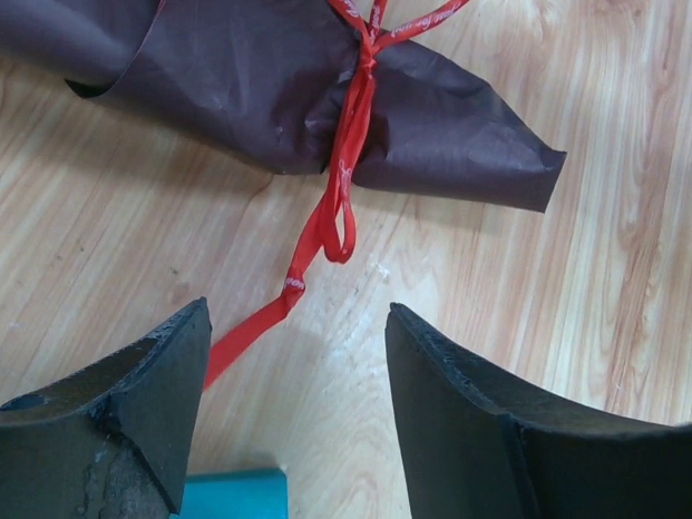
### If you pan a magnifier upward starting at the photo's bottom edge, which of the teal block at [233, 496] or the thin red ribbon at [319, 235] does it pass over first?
the teal block

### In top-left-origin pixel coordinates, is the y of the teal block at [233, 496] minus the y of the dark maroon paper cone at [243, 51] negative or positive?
positive

